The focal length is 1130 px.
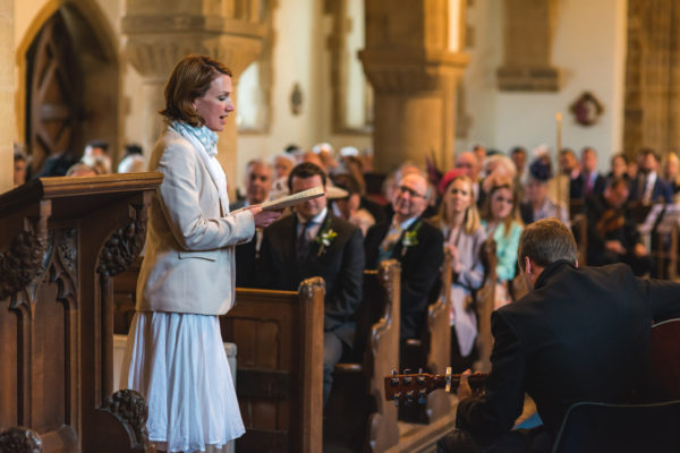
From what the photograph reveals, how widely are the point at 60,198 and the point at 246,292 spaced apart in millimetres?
2159

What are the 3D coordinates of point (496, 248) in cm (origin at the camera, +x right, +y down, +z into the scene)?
(103, 14, 739)

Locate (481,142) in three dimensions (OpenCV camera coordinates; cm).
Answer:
(221, -132, 1764)

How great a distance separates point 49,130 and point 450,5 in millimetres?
4642

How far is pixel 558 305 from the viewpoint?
3.35 m

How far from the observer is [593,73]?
664 inches

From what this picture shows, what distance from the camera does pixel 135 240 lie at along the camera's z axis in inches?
128

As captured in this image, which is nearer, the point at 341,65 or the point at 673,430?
the point at 673,430

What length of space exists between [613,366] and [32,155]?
932 centimetres

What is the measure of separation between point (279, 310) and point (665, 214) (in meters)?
8.18

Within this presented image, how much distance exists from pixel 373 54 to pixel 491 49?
23.7 feet

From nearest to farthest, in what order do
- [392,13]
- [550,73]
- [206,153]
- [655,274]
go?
[206,153] → [392,13] → [655,274] → [550,73]

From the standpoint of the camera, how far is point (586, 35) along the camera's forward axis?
667 inches

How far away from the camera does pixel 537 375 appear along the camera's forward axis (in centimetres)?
336

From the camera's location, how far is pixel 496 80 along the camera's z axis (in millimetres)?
17578

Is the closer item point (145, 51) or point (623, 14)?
point (145, 51)

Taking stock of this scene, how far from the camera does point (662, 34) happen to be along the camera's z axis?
20.3 metres

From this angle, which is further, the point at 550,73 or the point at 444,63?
the point at 550,73

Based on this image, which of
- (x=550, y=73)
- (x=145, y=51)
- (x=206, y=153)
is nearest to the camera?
(x=206, y=153)

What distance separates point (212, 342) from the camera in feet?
12.4

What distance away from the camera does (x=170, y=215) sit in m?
3.62

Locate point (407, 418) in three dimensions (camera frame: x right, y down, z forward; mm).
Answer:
(382, 1088, 6387)

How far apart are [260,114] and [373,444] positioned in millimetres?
10824
